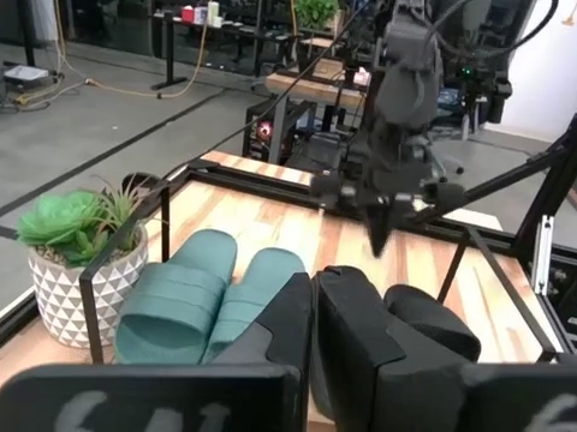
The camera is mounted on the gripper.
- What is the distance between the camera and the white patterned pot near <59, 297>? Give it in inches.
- Approximately 16.5 inches
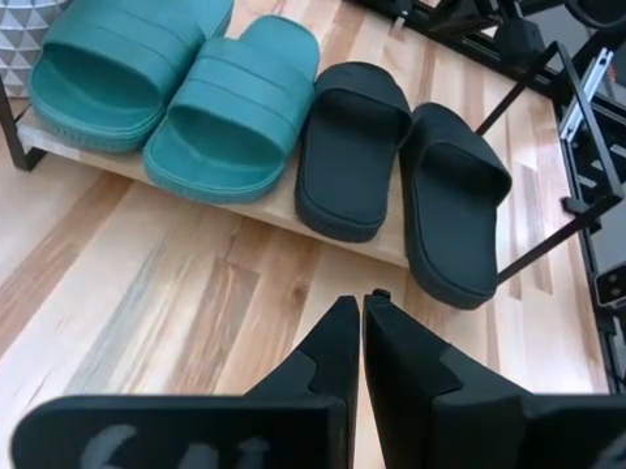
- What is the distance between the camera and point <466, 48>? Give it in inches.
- Approximately 28.5 inches
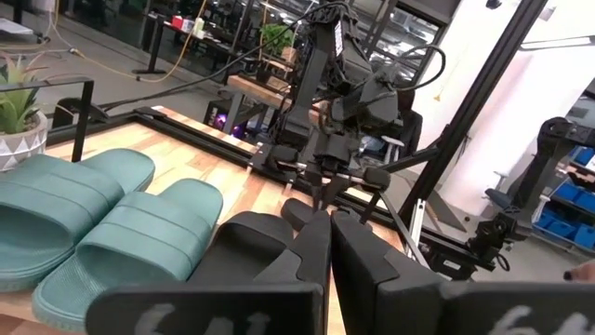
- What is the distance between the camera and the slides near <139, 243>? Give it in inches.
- Approximately 10.7 inches
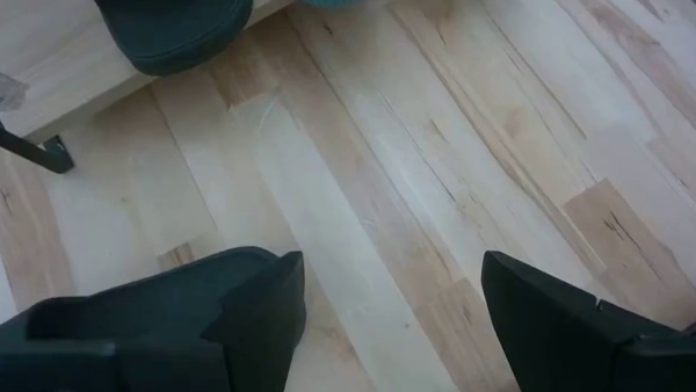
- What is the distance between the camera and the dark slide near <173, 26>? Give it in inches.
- Approximately 8.9 inches
